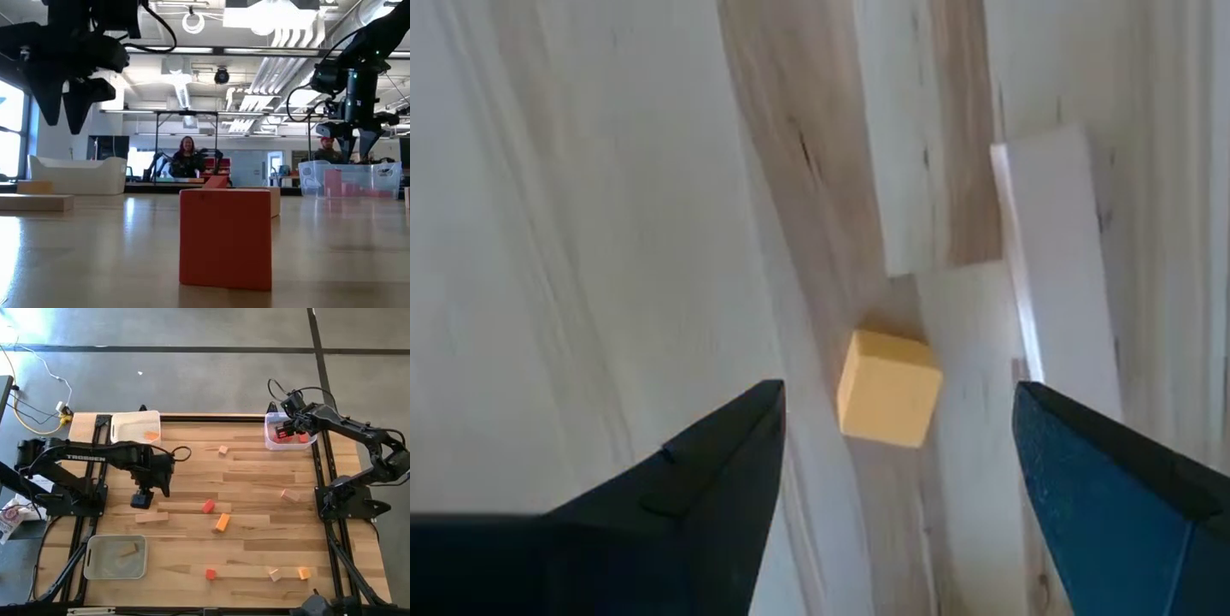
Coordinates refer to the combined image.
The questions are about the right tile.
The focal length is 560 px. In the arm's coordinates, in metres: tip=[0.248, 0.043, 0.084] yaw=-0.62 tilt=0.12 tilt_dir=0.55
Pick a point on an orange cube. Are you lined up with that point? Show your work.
Orange cube: pixel (887, 387)
Spot straight below the gripper: (873, 298)
Gap right in the picture ≈ 0.004 m
Gap up in the picture ≈ -0.026 m
Picture right, in the arm's axes = (cos(yaw), sin(yaw)) = (cos(-0.62), sin(-0.62)) = (0.814, -0.581)
Picture up, in the arm's axes = (-sin(yaw), cos(yaw)) = (0.581, 0.814)
Move = gap right * picture right + gap up * picture up = 0.004 * (0.814, -0.581) + (-0.026) * (0.581, 0.814) = (-0.012, -0.023) m
Goal = tip + move = (0.248, 0.043) + (-0.012, -0.023) = (0.236, 0.020) m
Length of the move = sqrt((-0.012)^2 + (-0.023)^2) = 0.026 m
Lined up (within 0.02 m)? 0.026 >= 0.02, so no
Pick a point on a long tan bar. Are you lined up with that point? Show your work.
Long tan bar: pixel (1061, 257)
Spot straight below the gripper: (873, 298)
Gap right in the picture ≈ 0.069 m
Gap up in the picture ≈ 0.015 m
Picture right, in the arm's axes = (cos(yaw), sin(yaw)) = (cos(-0.62), sin(-0.62)) = (0.814, -0.581)
Picture up, in the arm's axes = (-sin(yaw), cos(yaw)) = (0.581, 0.814)
Move = gap right * picture right + gap up * picture up = 0.069 * (0.814, -0.581) + 0.015 * (0.581, 0.814) = (0.065, -0.028) m
Goal = tip + move = (0.248, 0.043) + (0.065, -0.028) = (0.313, 0.015) m
Length of the move = sqrt(0.065^2 + (-0.028)^2) = 0.071 m
Lined up (within 0.02 m)? 0.071 >= 0.02, so no
